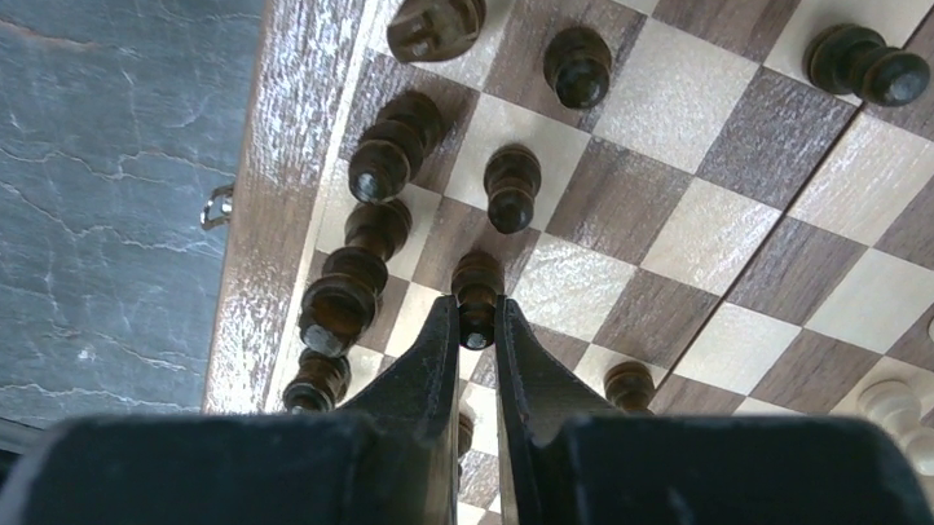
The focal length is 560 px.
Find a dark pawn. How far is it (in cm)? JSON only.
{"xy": [857, 66], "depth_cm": 11.4}
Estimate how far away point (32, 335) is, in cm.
21.9
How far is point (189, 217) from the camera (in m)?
0.190
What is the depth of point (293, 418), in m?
0.034
